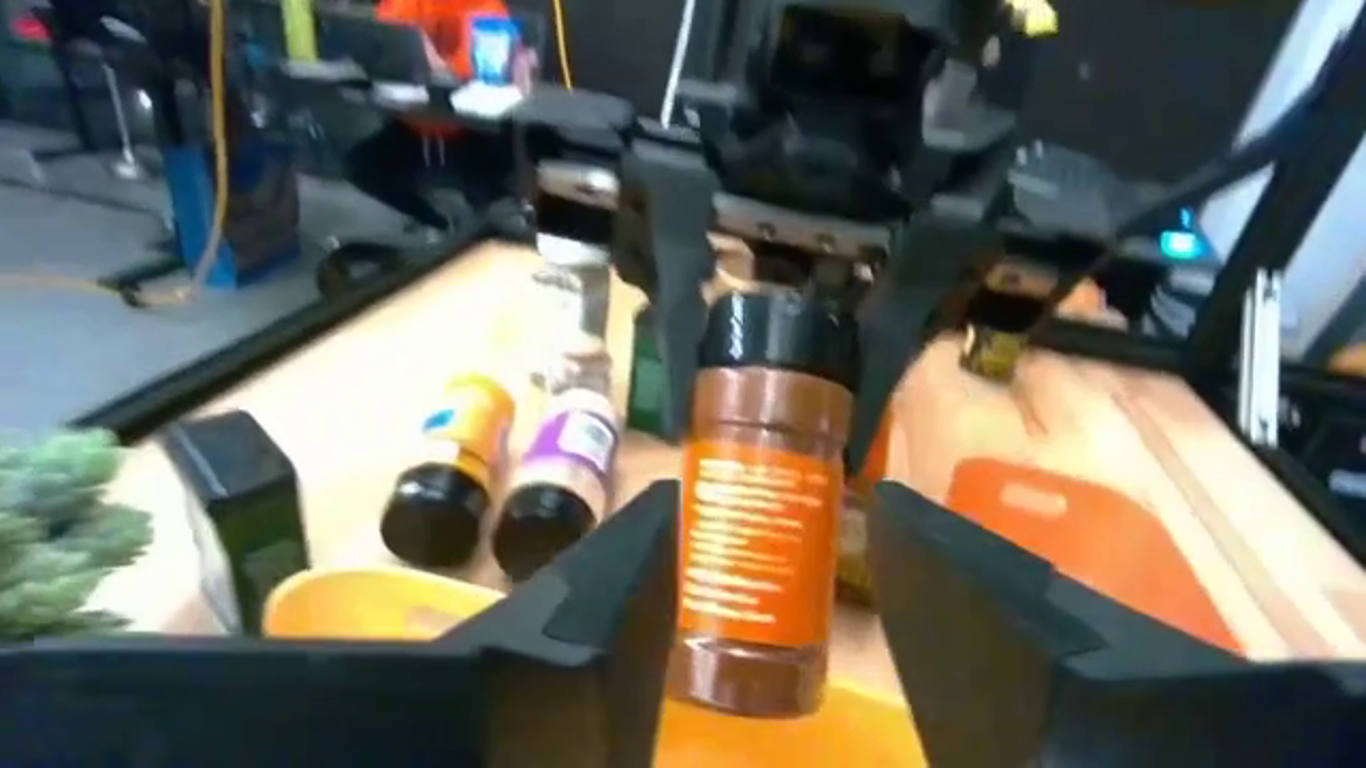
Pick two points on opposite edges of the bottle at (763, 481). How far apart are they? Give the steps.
True span ≈ 9.7 cm
Endpoints: (740, 713), (782, 291)
Apparent span = sqrt((782 - 740)^2 + (713 - 291)^2) = 424 px
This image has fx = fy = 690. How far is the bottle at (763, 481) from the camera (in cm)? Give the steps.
Depth = focal length * true span / apparent span = 690 * 9.7 / 424 = 15.8 cm
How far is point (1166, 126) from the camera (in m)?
2.464
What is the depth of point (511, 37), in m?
2.213
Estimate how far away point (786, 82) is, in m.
0.212
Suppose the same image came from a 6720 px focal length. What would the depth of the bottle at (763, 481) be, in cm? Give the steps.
Depth = focal length * true span / apparent span = 6720 * 9.7 / 424 = 153.7 cm
